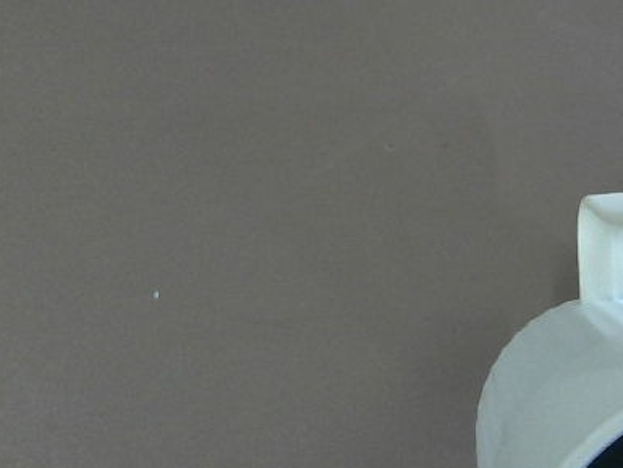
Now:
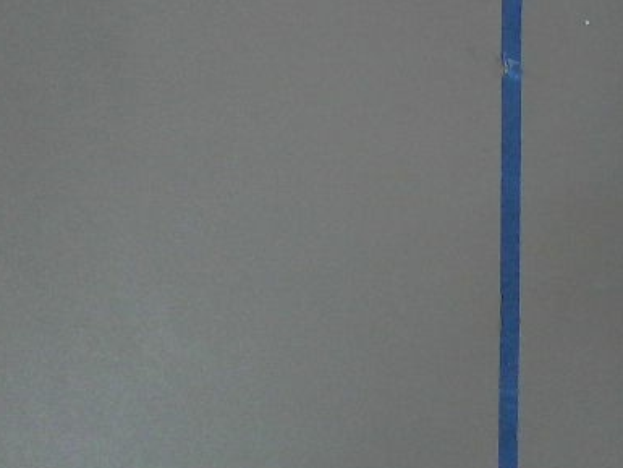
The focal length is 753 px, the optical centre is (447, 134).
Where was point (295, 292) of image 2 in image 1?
out of view
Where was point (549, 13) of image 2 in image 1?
out of view
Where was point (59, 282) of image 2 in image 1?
out of view
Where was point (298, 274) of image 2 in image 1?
out of view
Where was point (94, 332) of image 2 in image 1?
out of view
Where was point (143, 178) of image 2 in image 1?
out of view
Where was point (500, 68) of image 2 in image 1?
out of view
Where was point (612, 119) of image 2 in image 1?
out of view
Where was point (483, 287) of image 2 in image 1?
out of view
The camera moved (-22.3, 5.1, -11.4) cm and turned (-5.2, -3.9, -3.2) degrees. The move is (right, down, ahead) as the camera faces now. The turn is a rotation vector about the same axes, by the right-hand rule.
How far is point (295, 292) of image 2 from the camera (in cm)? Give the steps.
In image 1: out of view, so can't triangulate
Estimated depth ≈ 38.3 cm
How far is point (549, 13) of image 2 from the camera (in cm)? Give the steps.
In image 1: out of view, so can't triangulate
Estimated depth ≈ 37.0 cm
